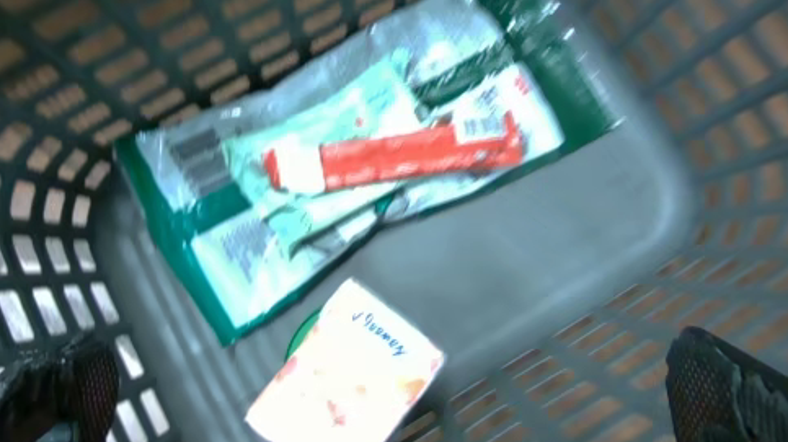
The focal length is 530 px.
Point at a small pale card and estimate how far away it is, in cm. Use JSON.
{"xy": [345, 372], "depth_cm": 21.9}
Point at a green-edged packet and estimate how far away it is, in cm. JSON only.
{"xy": [190, 225], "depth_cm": 31.4}
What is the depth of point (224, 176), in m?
0.319
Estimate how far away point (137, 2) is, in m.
0.238
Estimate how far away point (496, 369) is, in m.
0.312
